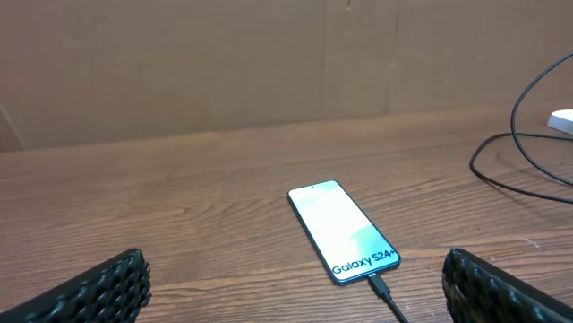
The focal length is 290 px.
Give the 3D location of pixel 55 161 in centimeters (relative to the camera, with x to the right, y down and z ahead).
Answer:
(-43.5, -0.2, 53.9)

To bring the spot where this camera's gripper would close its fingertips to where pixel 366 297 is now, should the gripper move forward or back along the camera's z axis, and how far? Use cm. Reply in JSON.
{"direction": "forward", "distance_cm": 17.2}

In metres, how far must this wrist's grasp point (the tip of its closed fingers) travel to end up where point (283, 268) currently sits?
0.22

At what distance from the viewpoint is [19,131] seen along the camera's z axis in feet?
1.90

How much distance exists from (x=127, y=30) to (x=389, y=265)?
555 mm

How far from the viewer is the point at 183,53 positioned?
1.770 ft

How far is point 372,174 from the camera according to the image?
1.454ft

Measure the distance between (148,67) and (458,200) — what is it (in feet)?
1.84

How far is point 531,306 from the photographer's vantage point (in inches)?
2.50

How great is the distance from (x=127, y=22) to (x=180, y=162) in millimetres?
261

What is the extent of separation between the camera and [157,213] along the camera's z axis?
38.7cm

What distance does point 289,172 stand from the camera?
45.8 centimetres

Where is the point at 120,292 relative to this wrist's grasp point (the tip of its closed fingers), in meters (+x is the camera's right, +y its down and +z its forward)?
(-0.045, 0.003, -0.015)

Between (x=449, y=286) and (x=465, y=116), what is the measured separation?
0.64m

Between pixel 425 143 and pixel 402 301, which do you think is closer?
pixel 402 301

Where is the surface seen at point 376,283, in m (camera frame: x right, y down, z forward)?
(0.084, 0.114, 0.275)

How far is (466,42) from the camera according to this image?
0.59 meters

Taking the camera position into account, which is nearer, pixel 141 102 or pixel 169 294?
pixel 169 294

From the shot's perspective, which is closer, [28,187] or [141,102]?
[28,187]

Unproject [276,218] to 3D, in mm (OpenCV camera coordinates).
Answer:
(-14, 71, 366)

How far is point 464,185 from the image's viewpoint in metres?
0.41

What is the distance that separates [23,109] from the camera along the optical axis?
559 millimetres

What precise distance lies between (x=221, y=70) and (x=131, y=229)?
0.34 metres

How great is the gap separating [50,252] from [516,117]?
81.5cm

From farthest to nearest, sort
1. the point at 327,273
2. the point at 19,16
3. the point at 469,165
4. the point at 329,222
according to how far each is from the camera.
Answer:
the point at 19,16 → the point at 469,165 → the point at 329,222 → the point at 327,273

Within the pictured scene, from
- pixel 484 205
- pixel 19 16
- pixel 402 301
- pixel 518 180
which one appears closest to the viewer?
pixel 402 301

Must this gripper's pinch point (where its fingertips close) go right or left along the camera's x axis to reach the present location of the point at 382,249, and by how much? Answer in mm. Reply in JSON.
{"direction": "right", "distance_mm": 101}
